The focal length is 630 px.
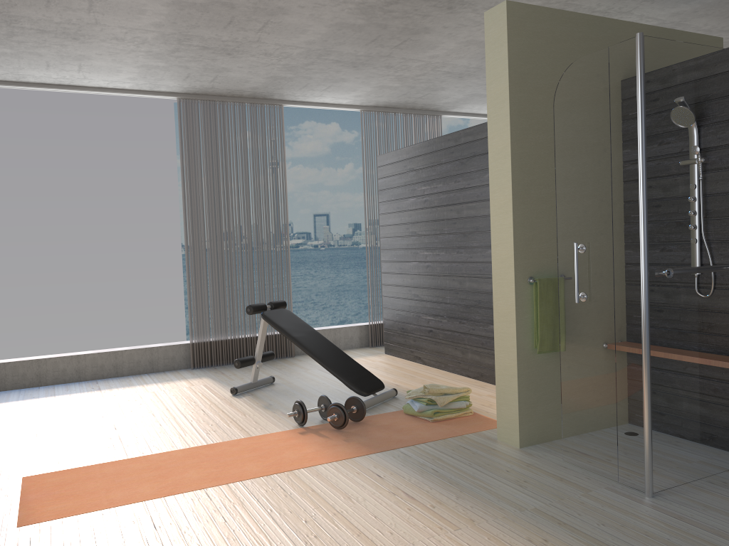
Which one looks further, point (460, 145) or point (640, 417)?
point (460, 145)

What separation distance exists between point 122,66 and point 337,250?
3090 centimetres

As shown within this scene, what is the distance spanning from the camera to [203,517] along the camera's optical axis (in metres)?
2.84

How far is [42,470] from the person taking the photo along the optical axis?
3553 millimetres

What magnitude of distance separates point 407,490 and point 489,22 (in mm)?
2605

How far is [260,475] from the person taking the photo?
3.33m

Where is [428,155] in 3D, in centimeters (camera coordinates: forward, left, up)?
(586, -60, 109)

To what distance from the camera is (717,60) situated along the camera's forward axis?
2995 mm

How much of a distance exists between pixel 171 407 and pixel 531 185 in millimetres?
3163

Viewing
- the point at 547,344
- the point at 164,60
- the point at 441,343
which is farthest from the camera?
the point at 441,343

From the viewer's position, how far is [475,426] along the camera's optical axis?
4056mm

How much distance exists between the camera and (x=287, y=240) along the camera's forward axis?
6.82 m

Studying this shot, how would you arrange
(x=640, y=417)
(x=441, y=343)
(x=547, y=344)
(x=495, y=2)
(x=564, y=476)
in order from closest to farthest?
1. (x=640, y=417)
2. (x=564, y=476)
3. (x=547, y=344)
4. (x=495, y=2)
5. (x=441, y=343)

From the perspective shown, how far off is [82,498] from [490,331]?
326 cm

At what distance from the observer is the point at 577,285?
3.10 m

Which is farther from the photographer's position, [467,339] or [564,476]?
[467,339]

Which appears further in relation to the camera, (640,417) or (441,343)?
(441,343)

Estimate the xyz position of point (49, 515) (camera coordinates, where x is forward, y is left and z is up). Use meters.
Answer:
(2.92, 1.46, -1.12)

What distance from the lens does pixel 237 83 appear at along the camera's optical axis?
5.96m

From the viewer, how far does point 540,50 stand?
360 centimetres

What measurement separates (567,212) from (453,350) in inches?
106

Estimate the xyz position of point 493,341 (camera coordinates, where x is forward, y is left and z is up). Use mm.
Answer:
(5169, -1052, -562)

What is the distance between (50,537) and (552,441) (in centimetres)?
264
